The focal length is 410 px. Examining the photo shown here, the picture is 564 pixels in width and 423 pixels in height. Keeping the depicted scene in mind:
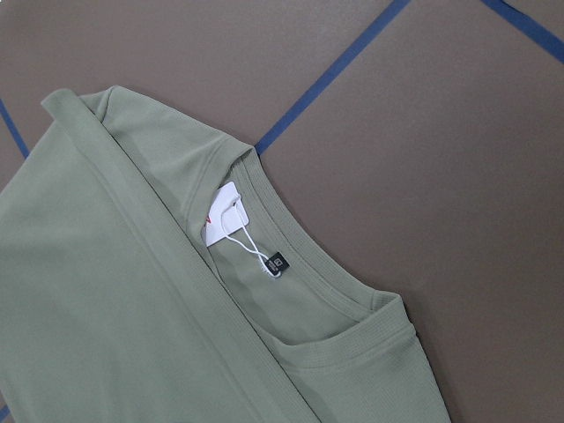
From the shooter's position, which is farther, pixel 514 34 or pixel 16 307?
pixel 16 307

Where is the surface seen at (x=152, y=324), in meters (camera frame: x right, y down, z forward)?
(-0.114, 0.101, 0.358)

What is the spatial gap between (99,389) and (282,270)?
0.219 m

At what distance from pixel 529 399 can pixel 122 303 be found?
1.063ft

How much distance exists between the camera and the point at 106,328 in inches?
14.95

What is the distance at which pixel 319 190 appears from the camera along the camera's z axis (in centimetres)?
30.8

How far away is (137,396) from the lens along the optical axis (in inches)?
14.09

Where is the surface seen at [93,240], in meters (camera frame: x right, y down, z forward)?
(-0.185, 0.029, 0.397)

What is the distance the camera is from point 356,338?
283 mm

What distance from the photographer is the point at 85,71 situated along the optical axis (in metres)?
0.426

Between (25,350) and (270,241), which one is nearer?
(270,241)

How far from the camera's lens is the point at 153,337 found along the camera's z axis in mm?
357

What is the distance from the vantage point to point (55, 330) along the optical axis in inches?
16.06

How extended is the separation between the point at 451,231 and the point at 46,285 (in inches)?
15.41

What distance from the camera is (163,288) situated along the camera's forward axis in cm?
35.6

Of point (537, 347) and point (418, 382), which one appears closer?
point (537, 347)

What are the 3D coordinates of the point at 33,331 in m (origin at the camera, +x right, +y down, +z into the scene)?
(-0.258, 0.126, 0.421)

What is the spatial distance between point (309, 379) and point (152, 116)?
0.874 feet

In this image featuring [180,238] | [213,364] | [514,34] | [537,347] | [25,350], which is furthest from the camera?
[25,350]

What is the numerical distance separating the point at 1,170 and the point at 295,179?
0.370 m

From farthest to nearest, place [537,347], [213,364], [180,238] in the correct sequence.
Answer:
[180,238]
[213,364]
[537,347]

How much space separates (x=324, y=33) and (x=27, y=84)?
35.5 cm

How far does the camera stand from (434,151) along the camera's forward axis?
0.911 feet
